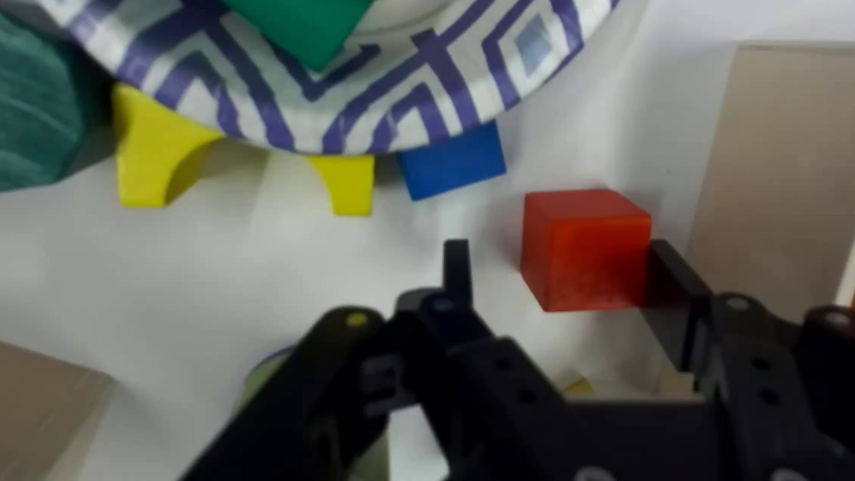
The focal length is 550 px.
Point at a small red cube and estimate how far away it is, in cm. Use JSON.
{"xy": [584, 259], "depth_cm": 15.9}
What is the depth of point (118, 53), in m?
0.118
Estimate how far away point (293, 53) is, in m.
0.133
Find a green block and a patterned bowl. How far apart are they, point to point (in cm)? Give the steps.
Green block: pixel (29, 98), depth ~ 11.5 cm
Patterned bowl: pixel (449, 88), depth ~ 13.4 cm
Offset in the image plane ~ 8.7 cm
Depth offset = 13.4 - 11.5 = 1.9 cm
Straight-line distance = sqrt(offset in the image plane**2 + depth offset**2) = sqrt(8.7**2 + 1.9**2) = 8.9 cm
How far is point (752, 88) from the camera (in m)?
0.169
